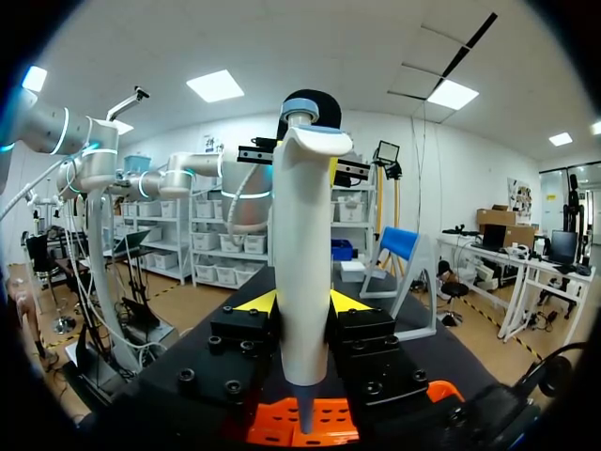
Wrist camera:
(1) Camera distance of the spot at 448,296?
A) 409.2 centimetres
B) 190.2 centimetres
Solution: B
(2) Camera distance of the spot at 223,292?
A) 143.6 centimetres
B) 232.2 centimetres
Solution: B
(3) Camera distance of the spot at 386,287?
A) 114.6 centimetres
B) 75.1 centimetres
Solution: B
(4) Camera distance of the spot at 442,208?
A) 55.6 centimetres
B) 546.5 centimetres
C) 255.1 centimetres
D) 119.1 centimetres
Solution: C
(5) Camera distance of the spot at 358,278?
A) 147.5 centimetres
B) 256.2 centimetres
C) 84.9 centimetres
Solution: C
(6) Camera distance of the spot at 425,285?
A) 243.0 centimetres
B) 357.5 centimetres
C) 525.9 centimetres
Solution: A
